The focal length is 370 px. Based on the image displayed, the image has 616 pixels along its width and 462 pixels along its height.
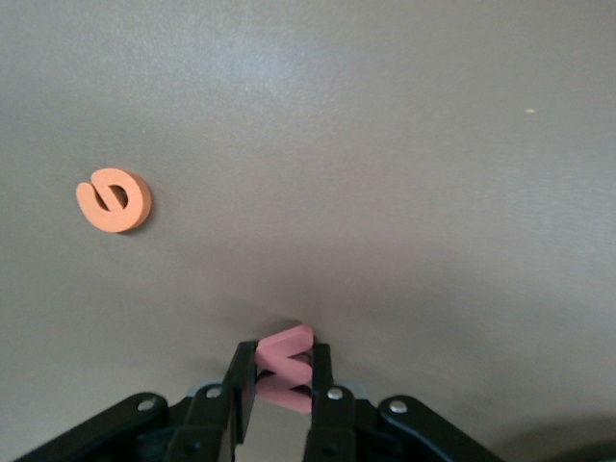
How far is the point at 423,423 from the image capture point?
0.336 feet

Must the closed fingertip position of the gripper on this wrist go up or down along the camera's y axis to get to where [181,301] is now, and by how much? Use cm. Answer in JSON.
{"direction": "up", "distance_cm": 3.0}

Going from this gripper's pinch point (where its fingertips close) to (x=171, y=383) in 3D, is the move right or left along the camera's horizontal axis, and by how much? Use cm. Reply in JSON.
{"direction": "left", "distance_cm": 5.1}

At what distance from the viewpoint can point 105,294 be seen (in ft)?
0.528

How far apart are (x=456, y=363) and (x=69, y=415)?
6.96 inches

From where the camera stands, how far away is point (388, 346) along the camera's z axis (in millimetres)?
162

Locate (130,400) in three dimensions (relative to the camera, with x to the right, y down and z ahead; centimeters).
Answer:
(-5.5, 5.1, 11.2)

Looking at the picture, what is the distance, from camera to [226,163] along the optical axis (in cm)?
15.2

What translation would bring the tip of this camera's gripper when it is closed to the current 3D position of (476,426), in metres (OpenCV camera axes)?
(0.086, 0.028, 0.003)

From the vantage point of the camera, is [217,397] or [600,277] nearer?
[217,397]

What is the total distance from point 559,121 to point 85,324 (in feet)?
0.712

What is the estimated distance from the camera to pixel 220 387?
4.83 inches

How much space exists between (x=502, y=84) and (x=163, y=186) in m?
0.143

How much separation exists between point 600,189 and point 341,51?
0.391 feet

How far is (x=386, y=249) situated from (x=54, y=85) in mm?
151

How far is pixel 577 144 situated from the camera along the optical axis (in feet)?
0.487

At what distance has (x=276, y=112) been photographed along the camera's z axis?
149 millimetres

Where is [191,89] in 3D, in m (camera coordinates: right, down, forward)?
(-0.048, -0.057, 0.148)

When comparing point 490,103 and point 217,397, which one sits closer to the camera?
point 217,397

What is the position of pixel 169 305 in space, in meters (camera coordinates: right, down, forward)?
(-0.061, 0.032, 0.161)

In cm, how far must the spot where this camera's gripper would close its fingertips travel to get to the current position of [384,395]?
4.6

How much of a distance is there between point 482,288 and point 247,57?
0.135m

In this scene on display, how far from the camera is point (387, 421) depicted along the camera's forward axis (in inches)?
4.13

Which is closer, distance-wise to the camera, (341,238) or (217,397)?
(217,397)

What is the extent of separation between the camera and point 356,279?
158 millimetres
